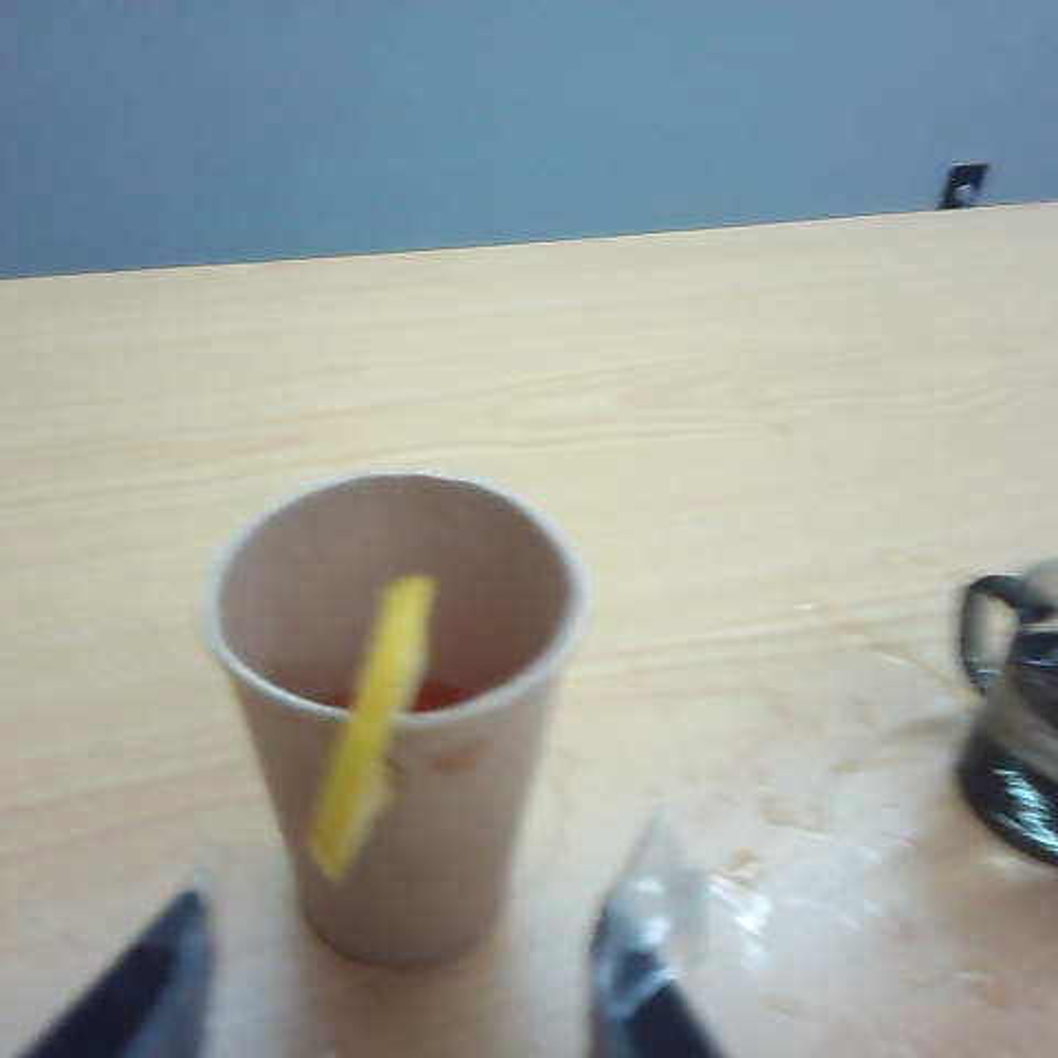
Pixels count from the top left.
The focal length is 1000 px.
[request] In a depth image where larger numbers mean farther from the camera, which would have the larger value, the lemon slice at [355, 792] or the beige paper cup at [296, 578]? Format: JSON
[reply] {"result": "the beige paper cup"}
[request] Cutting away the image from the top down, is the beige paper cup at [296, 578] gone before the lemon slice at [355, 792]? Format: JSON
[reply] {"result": "yes"}
